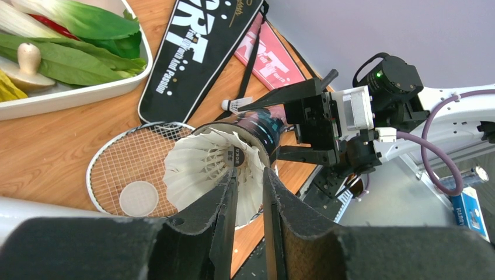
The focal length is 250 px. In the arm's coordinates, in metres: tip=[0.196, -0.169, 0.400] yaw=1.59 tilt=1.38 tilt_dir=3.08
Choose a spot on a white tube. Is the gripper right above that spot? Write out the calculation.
White tube: pixel (19, 210)
Going straight down, the gripper lands at: (170, 240)
Error right in the picture ≈ -0.218 m
Error up in the picture ≈ 0.021 m
Picture right, in the arm's axes = (cos(yaw), sin(yaw)) = (cos(1.59), sin(1.59)) = (-0.019, 1.000)
Picture up, in the arm's axes = (-sin(yaw), cos(yaw)) = (-1.000, -0.019)
Move = error right × picture right + error up × picture up = -0.218 × (-0.019, 1.000) + 0.021 × (-1.000, -0.019) = (-0.017, -0.218) m
New position = tip + move = (0.196, -0.169) + (-0.017, -0.218) = (0.179, -0.387) m
Distance to move = √((-0.017)² + (-0.218)²) = 0.219 m
Lined up (within 0.02 m)? 0.219 ≥ 0.02, so no
